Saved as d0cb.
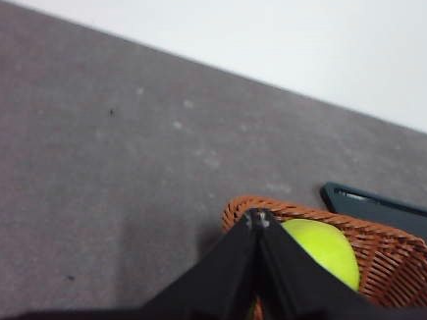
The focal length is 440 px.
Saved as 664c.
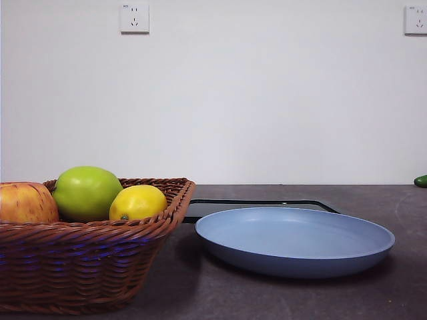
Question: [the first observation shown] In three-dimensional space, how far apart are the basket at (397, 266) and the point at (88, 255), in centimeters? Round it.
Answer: 25

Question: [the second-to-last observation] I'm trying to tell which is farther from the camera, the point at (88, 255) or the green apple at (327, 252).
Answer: point at (88, 255)

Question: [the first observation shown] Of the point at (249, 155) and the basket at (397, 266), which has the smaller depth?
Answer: basket at (397, 266)

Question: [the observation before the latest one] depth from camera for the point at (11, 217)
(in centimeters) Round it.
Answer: 34

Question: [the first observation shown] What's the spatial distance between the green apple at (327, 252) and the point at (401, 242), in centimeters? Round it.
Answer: 13

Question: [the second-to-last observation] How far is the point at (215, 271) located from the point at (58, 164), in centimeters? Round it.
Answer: 34

